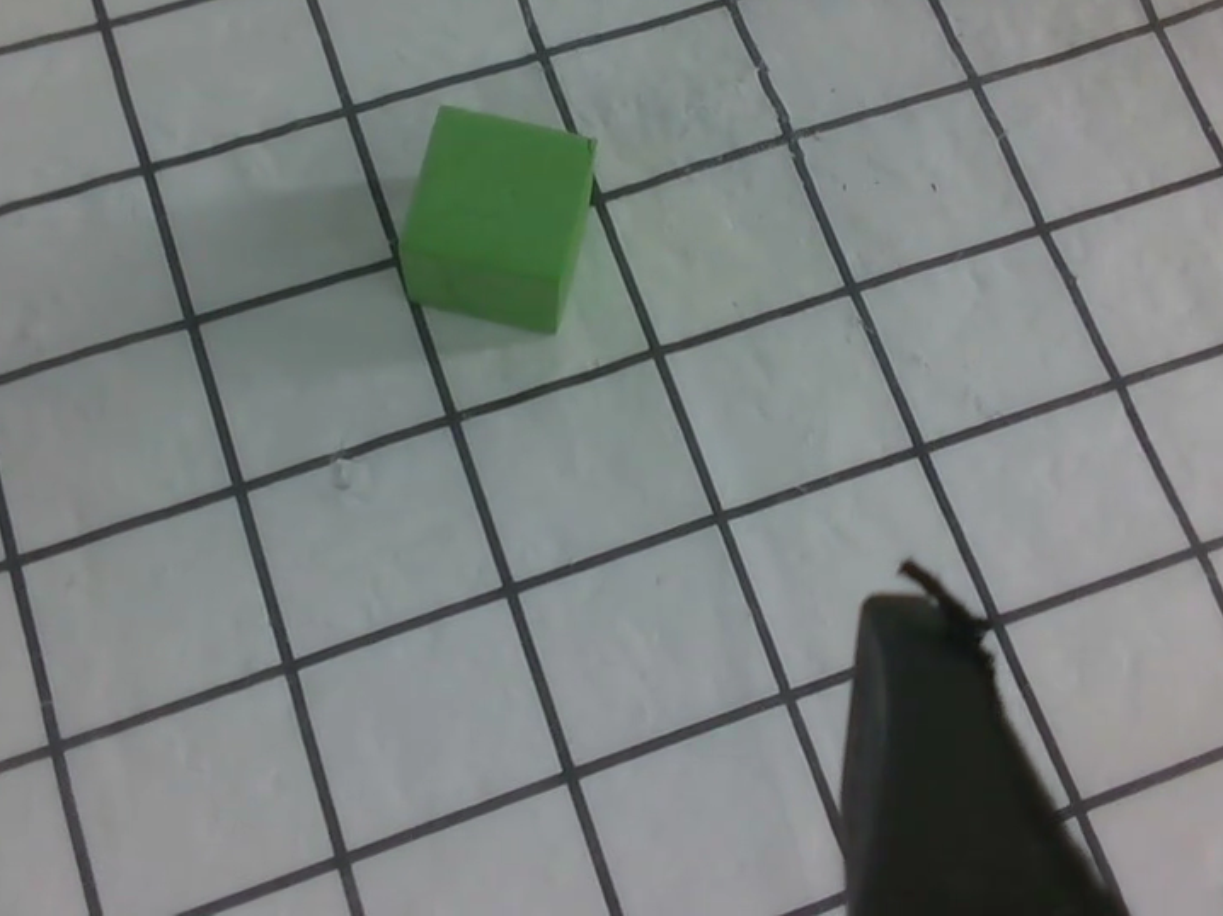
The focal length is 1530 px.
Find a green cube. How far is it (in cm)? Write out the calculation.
Location: (494, 218)
Endpoints: (470, 316), (519, 120)
Size in the image = √((519 − 470)² + (316 − 120)²) = 202 px
Physical size ≈ 4.5 cm
Distance = focal length × physical size / size in the image = 1530 × 4.5 / 202 = 34.1 cm
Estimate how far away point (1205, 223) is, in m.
0.359
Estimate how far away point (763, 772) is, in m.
0.315
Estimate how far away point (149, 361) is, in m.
0.339
